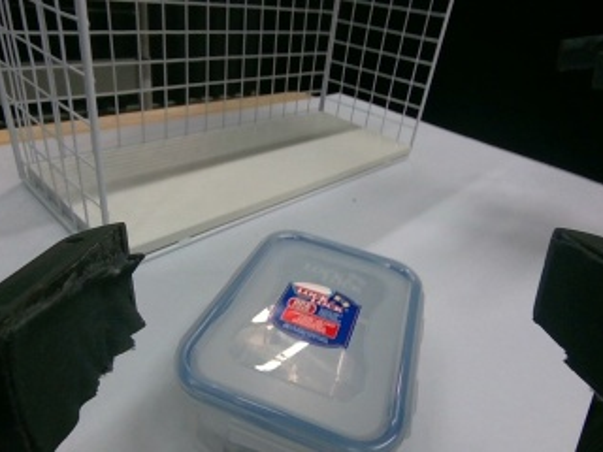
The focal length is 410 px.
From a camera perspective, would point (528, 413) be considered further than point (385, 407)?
Yes

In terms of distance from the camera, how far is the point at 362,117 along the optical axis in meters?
0.64

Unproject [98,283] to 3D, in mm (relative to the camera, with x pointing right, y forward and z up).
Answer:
(-38, 76, -11)

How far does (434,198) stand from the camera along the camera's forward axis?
437 mm

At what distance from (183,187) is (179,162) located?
1.95 inches

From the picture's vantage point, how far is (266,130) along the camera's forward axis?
0.50 m

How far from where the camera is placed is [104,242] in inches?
3.16

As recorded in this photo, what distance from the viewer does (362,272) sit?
0.727 ft

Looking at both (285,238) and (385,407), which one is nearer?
(385,407)

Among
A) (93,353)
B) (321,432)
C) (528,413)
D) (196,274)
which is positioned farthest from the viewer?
(196,274)

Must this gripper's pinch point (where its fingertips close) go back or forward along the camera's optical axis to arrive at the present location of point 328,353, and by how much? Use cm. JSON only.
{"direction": "forward", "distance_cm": 5.5}

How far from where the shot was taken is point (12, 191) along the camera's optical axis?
33.0 centimetres

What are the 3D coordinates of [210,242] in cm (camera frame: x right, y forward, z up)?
(-7.0, 31.3, -1.2)

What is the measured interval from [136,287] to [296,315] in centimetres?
12.7

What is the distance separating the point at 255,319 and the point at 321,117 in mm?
445

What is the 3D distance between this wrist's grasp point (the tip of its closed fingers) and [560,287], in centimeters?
5.4

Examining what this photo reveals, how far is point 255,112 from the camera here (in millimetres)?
558

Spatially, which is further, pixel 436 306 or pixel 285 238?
pixel 436 306

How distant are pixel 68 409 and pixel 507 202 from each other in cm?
47.3

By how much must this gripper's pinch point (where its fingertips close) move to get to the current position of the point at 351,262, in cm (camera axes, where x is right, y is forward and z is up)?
(1.9, 11.4, -1.3)

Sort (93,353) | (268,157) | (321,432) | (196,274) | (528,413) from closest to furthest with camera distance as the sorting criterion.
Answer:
(93,353) → (321,432) → (528,413) → (196,274) → (268,157)

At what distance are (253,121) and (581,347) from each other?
1.608ft

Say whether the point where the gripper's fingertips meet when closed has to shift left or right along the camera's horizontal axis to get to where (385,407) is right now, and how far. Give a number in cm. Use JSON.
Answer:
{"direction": "right", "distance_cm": 2.3}

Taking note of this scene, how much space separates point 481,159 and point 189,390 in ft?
1.76

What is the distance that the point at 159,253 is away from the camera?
287 mm

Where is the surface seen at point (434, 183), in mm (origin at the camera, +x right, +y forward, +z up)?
(152, 470, 49)

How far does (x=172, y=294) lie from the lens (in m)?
0.26
